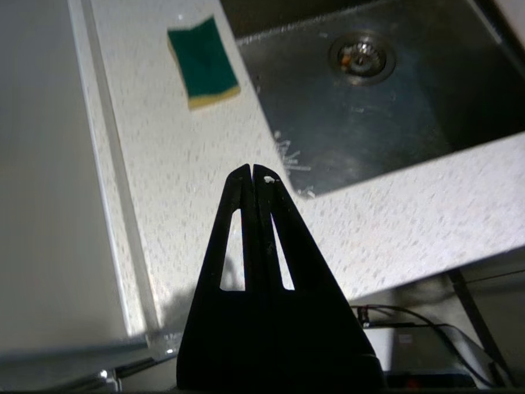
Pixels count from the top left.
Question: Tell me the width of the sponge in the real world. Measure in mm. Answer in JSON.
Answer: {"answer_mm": 54}

